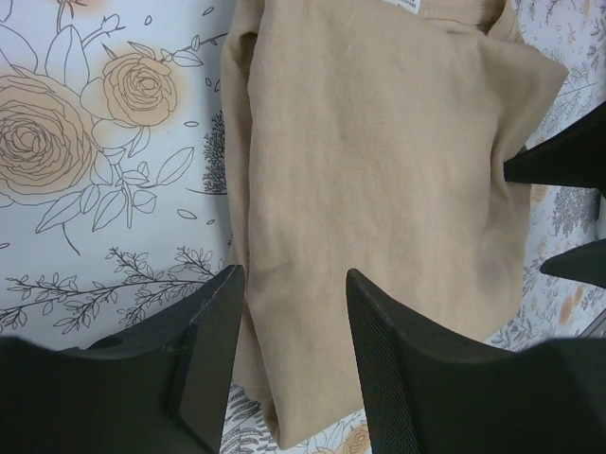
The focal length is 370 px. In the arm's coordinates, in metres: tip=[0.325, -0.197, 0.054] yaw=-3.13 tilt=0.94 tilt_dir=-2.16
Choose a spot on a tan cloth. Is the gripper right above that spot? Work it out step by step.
Tan cloth: at (377, 117)
Where the gripper would land: (273, 268)
Error right in the picture ≈ 0.050 m
Error up in the picture ≈ 0.066 m
Picture right, in the arm's axes = (cos(yaw), sin(yaw)) = (cos(-3.13), sin(-3.13)) = (-1.000, -0.012)
Picture up, in the arm's axes = (-sin(yaw), cos(yaw)) = (0.012, -1.000)
Move = error right × picture right + error up × picture up = 0.050 × (-1.000, -0.012) + 0.066 × (0.012, -1.000) = (-0.049, -0.067) m
Goal = tip + move = (0.325, -0.197) + (-0.049, -0.067) = (0.276, -0.264) m
Distance to move = √((-0.049)² + (-0.067)²) = 0.083 m
Lined up (within 0.02 m)? 0.083 ≥ 0.02, so no
